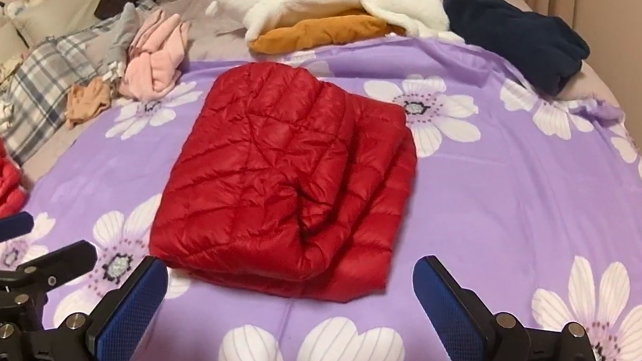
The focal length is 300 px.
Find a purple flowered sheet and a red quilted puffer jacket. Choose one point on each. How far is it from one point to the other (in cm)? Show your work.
Purple flowered sheet: pixel (536, 200), depth ~ 27.4 cm
Red quilted puffer jacket: pixel (287, 191), depth ~ 22.1 cm
Offset in the image plane ~ 30.5 cm
Depth offset = 27.4 - 22.1 = 5.3 cm
Straight-line distance = sqrt(offset in the image plane**2 + depth offset**2) = sqrt(30.5**2 + 5.3**2) = 31.0 cm
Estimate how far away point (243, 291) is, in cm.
27.8
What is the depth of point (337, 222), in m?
0.237
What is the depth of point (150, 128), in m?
0.567
